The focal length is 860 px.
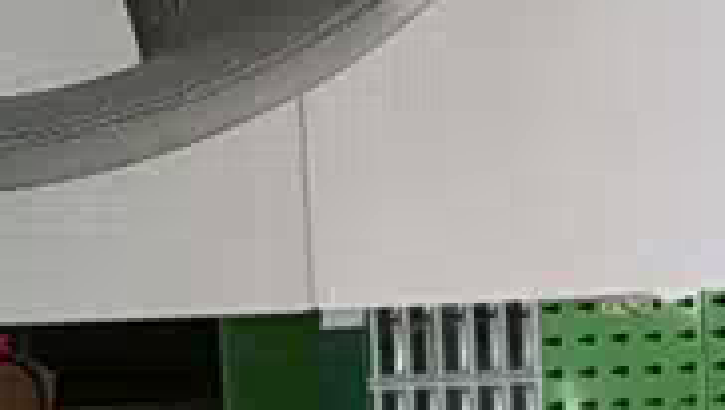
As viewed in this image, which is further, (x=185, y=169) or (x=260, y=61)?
(x=185, y=169)

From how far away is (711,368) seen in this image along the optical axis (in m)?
1.291

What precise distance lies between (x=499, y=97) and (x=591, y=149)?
0.047m

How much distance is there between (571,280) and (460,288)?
0.164 ft

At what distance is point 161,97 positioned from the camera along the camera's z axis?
0.125 meters

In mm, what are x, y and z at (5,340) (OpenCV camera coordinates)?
(-367, 138, 881)

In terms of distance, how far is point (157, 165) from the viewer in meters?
0.382

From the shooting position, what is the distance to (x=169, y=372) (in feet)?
4.533

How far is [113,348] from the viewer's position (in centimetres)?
138.0

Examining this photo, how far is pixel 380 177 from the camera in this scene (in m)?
0.384

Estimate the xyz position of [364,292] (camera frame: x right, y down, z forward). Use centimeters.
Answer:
(0.0, 3.9, 39.0)

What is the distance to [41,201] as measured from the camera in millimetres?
383

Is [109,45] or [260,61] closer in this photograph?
[260,61]

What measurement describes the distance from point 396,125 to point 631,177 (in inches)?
4.21

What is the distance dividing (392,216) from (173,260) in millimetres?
100

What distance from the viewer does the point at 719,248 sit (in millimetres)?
389

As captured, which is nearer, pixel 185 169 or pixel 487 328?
pixel 185 169
